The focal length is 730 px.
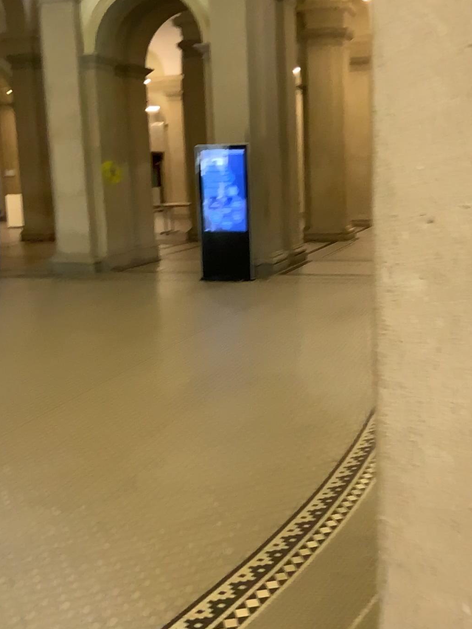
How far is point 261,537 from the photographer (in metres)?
2.86

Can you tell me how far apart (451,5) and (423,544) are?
2.72ft

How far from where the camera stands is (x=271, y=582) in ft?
8.38

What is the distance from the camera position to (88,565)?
2.73 metres

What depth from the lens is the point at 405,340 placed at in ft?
3.82

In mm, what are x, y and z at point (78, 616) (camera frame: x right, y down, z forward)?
(-503, 965, 2419)

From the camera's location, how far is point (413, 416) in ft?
3.84

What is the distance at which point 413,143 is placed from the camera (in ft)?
3.57

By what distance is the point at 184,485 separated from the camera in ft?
11.1

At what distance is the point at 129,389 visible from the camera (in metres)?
4.81

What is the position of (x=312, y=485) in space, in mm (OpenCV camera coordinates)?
(346, 767, 3312)

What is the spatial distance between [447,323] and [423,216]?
17cm

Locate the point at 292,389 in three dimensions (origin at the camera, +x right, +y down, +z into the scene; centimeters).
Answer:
(36, 48, 472)

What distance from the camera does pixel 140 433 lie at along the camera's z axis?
13.3 ft
